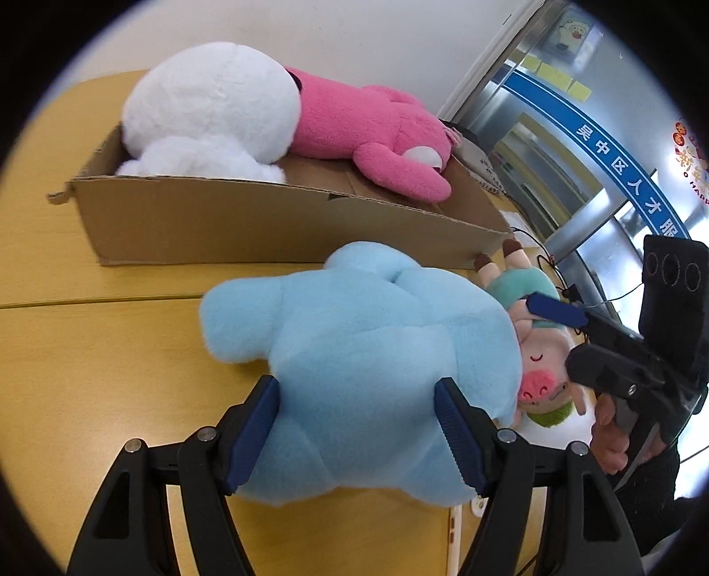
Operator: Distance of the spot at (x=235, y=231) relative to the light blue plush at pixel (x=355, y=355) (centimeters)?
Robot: roughly 11.6 cm
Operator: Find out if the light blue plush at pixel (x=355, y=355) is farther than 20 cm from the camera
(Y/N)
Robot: N
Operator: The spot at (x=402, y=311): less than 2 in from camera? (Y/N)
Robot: N
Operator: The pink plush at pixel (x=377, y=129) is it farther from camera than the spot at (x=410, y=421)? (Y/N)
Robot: Y
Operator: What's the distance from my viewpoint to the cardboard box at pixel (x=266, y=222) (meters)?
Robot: roughly 0.162 m
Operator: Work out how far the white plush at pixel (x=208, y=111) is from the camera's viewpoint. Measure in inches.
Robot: roughly 5.0 in
